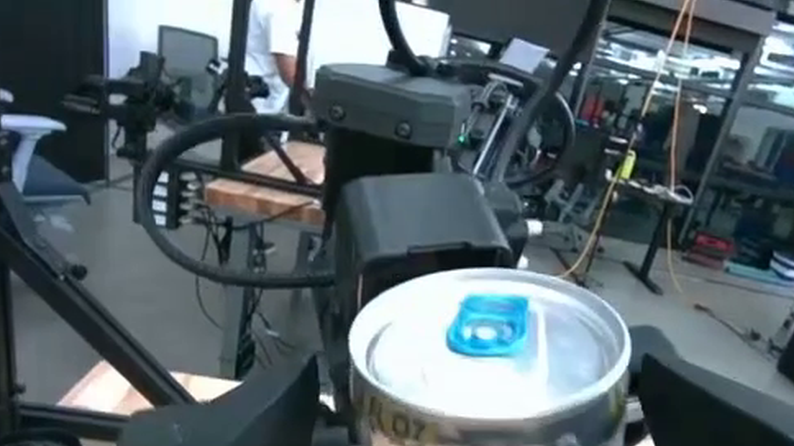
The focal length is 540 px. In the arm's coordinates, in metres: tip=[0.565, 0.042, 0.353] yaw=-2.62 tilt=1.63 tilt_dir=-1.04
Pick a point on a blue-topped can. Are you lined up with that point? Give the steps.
Blue-topped can: pixel (489, 348)
Going straight down, the gripper lands at: (492, 378)
Gap right in the image ≈ -0.003 m
Gap up in the image ≈ -0.006 m, ignoring height (the point only appears above the landing spot because of the viewpoint)
Image right, in the arm's axes = (cos(yaw), sin(yaw)) = (cos(-2.62), sin(-2.62)) = (-0.867, -0.498)
Image up, in the arm's axes = (-sin(yaw), cos(yaw)) = (0.498, -0.867)
Move = gap right × image right + gap up × image up = -0.003 × (-0.867, -0.498) + (-0.006) × (0.498, -0.867) = (0.000, 0.007) m
Target = tip + move = (0.565, 0.042) + (0.000, 0.007) = (0.565, 0.049) m
Distance to move = √(0.000² + 0.007²) = 0.007 m
Lined up (within 0.02 m)? 0.007 < 0.02, so yes
